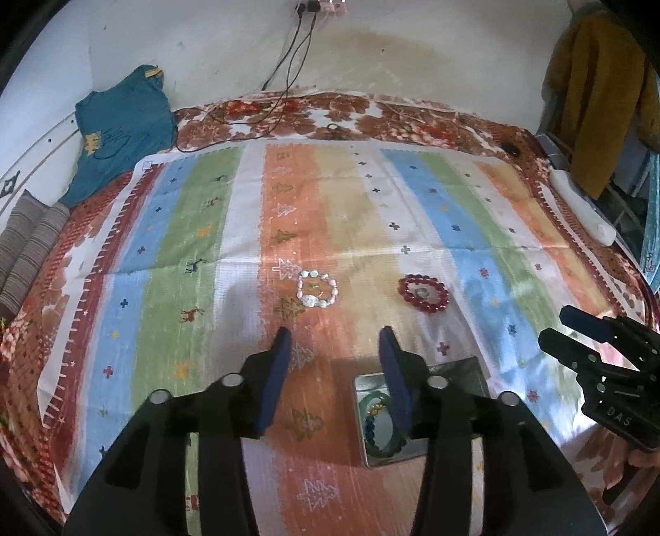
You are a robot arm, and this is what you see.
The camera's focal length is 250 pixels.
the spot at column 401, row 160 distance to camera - 63 cm.
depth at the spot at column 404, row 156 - 65 cm.
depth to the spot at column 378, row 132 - 72 cm.
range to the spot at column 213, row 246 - 38 cm.
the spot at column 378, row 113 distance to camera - 77 cm.
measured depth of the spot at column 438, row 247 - 42 cm.
